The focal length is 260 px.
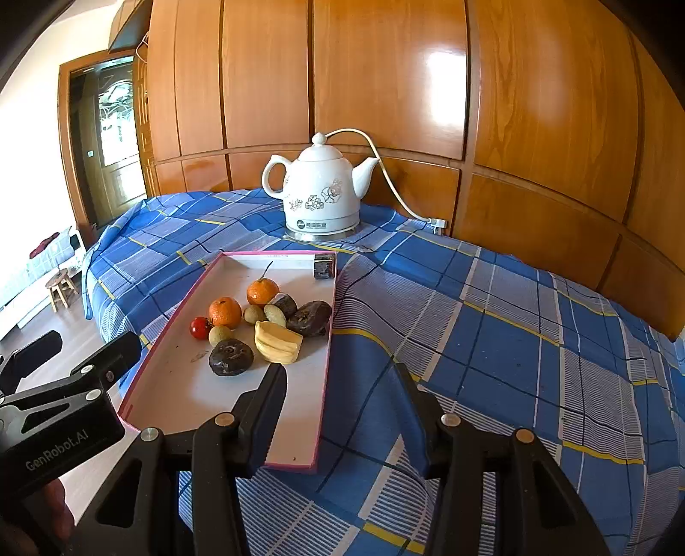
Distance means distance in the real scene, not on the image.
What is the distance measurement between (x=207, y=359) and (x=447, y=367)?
0.834ft

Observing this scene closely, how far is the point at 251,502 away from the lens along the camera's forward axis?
148 millimetres

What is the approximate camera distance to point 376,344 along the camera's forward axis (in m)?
0.249

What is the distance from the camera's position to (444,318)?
1.025 ft

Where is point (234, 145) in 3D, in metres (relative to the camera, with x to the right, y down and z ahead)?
(-0.339, -0.510, 0.715)

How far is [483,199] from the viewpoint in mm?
447

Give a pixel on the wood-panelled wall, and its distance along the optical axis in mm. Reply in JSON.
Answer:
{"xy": [385, 86], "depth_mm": 412}

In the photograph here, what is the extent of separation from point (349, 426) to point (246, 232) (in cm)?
44.6

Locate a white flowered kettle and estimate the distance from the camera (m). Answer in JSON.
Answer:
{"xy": [321, 192], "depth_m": 0.420}

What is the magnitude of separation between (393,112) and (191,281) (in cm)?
50.7

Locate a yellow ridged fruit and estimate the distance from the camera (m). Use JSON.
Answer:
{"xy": [277, 342], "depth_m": 0.239}

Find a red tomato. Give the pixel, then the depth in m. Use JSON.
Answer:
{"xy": [200, 327], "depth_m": 0.264}

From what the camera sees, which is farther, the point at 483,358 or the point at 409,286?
the point at 409,286

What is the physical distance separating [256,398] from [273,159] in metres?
0.487

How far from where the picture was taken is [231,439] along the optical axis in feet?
0.221

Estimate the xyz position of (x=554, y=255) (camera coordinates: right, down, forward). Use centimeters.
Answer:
(45.2, -9.1, 40.5)

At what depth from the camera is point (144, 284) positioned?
1.184 feet

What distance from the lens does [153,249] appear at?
495 mm

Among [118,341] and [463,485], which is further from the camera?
[118,341]

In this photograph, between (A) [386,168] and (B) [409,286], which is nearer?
(B) [409,286]

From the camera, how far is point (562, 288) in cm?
36.4
